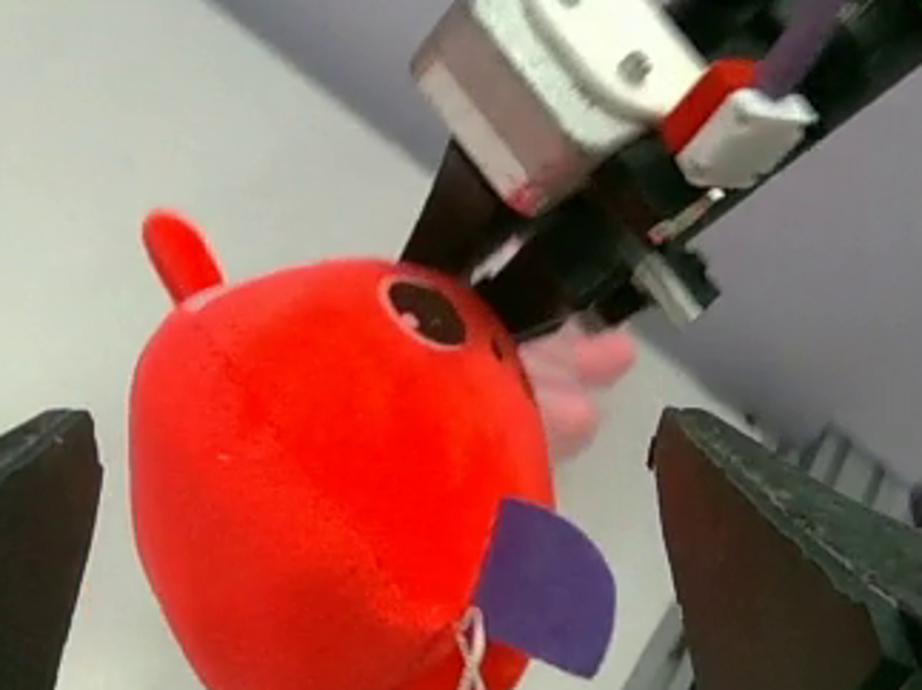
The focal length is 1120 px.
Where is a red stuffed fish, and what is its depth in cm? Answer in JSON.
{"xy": [363, 565], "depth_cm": 21.9}
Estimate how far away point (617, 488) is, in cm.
67.6
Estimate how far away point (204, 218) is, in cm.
69.1
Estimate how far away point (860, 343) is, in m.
0.776
